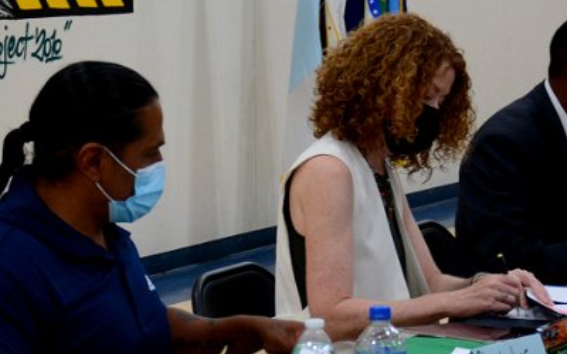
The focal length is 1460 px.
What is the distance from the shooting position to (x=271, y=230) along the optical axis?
7569 millimetres

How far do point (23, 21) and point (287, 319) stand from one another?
3.46m

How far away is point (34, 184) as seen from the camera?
2.50 m

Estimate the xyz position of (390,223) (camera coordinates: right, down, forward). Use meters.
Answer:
(0.24, 0.10, 3.32)

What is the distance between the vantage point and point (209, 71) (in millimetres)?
7040

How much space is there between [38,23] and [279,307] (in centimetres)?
316

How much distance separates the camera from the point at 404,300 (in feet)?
10.0

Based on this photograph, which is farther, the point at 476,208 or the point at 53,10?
the point at 53,10

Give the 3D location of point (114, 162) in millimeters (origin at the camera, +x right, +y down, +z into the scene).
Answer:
(-286, -26, 2460)

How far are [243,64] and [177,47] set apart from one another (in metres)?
0.52

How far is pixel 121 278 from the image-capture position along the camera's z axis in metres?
2.56

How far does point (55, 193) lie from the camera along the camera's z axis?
249cm

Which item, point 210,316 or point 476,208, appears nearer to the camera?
point 210,316

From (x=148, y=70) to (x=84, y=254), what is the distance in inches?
165

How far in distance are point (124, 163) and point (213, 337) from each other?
0.40 m

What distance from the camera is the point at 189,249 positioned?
697 centimetres

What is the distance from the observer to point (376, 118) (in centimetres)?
315

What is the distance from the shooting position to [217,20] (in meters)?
7.06

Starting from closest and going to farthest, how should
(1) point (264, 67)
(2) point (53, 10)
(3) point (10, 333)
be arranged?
1. (3) point (10, 333)
2. (2) point (53, 10)
3. (1) point (264, 67)

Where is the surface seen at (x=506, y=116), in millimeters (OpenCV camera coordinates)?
(568, -152, 3833)

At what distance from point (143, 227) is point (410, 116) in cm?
358

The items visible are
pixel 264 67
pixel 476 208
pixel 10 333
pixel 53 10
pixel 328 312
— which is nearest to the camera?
pixel 10 333

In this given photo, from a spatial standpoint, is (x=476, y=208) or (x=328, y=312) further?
(x=476, y=208)
